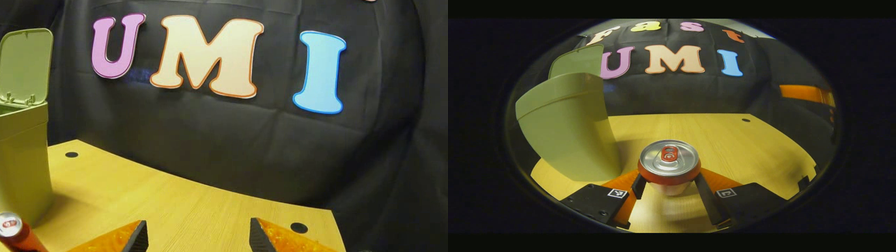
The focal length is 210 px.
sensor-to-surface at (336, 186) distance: 63cm.
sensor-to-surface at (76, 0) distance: 68cm.
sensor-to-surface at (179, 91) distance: 69cm.
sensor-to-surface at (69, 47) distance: 74cm.
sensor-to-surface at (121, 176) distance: 62cm.
